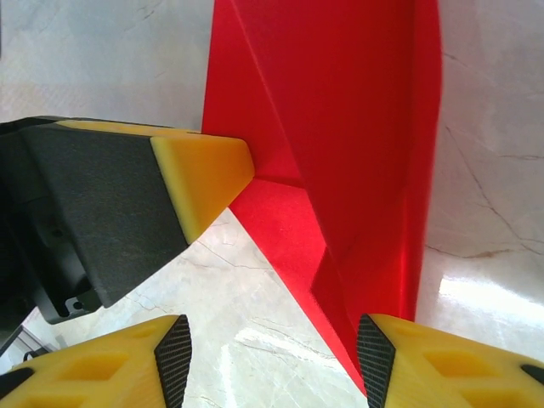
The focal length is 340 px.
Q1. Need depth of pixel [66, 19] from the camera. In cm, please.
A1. ~20.4 cm

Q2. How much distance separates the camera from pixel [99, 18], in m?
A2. ~0.184 m

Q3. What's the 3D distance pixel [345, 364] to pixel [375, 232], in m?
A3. ~0.075 m

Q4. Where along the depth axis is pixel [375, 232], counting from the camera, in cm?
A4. ~10.5 cm

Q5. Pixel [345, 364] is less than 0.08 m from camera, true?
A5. no

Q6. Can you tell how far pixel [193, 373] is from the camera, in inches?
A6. ~9.0 in

